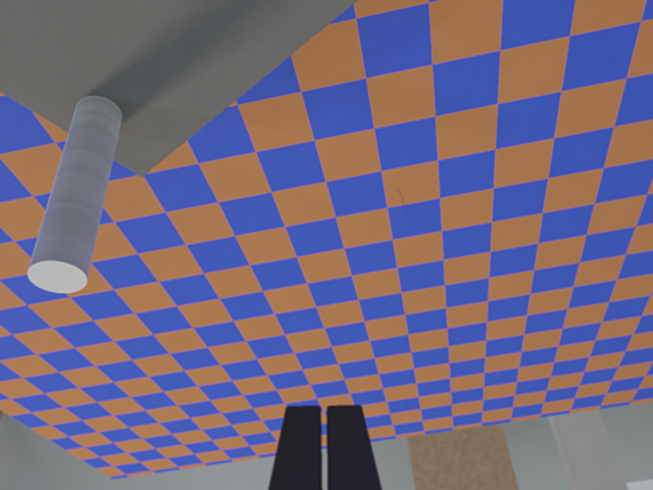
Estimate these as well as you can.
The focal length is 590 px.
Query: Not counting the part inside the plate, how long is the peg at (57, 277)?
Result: Around 2.0in
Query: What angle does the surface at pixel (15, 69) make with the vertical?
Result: Around 90°
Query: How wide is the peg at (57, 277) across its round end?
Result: Around 0.4in
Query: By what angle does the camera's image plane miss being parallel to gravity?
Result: Around 38°
